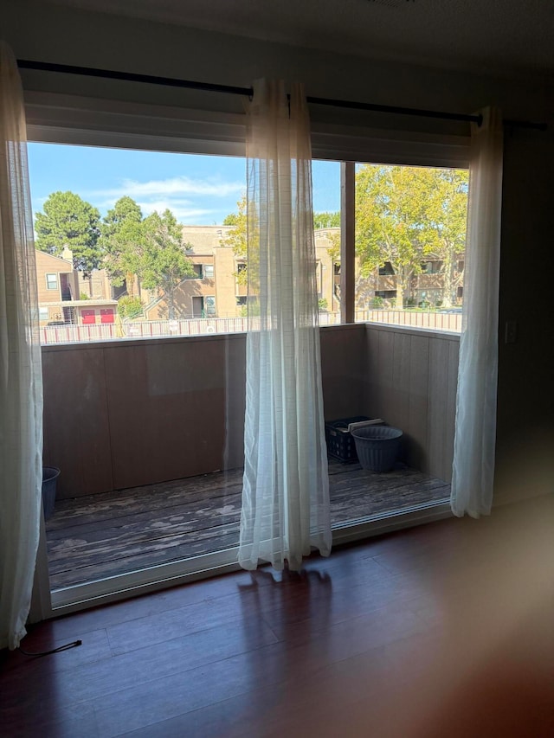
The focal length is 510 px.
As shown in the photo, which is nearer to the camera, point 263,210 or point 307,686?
point 307,686

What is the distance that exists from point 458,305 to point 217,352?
1.51m

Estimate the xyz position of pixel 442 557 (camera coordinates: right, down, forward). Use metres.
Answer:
(0.89, 1.01, 2.72)

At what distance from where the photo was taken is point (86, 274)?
7.46ft

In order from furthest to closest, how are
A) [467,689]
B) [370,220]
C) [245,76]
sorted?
[370,220] → [245,76] → [467,689]

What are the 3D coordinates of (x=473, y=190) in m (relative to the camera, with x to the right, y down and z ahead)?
(1.10, -1.00, 2.85)

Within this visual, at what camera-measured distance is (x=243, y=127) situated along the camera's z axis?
2.37m

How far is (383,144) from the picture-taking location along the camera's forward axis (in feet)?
8.90

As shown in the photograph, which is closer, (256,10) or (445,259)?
(256,10)

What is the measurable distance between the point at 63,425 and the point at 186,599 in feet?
3.29

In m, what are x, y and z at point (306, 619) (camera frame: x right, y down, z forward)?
(0.13, 1.10, 2.23)

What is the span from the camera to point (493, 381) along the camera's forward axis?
2.98m

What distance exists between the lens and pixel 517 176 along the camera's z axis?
304cm

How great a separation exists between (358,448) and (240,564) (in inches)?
37.7

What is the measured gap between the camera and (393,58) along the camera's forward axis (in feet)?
8.59

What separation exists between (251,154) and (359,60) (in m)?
0.83

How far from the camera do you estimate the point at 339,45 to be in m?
2.45

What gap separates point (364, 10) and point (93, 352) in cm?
190

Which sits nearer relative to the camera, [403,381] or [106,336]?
[106,336]

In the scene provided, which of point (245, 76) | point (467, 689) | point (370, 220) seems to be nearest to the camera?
point (467, 689)

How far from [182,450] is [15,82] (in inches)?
68.1

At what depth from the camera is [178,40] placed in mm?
2193

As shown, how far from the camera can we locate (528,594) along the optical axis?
2.40 meters
